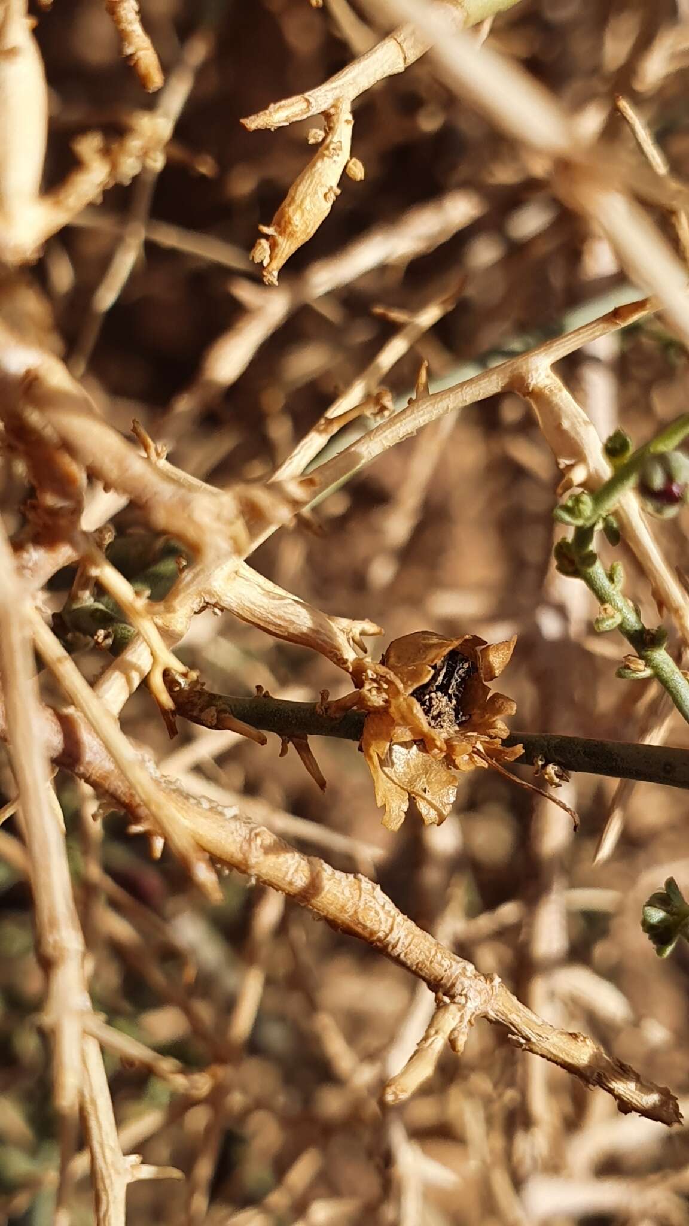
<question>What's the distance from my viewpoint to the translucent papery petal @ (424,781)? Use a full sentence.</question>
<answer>In this image, the depth of the translucent papery petal @ (424,781) is roughly 2.6 in.</answer>
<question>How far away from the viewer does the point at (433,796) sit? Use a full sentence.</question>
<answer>In this image, the depth of the point at (433,796) is roughly 2.6 in.</answer>
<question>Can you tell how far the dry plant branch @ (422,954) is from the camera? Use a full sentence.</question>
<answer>From where the picture was taken, the dry plant branch @ (422,954) is about 2.8 in away.</answer>
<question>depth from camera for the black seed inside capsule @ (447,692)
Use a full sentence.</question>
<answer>The black seed inside capsule @ (447,692) sits 2.7 in from the camera.</answer>
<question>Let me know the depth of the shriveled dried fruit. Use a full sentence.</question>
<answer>Measured from the camera, the shriveled dried fruit is 2.6 in away.</answer>
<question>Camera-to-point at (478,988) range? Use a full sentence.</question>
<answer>The point at (478,988) is at a depth of 2.7 in.</answer>
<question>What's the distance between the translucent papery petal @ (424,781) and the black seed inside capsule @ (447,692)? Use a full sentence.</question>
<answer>Going straight from the translucent papery petal @ (424,781) to the black seed inside capsule @ (447,692) covers 0.2 in.</answer>
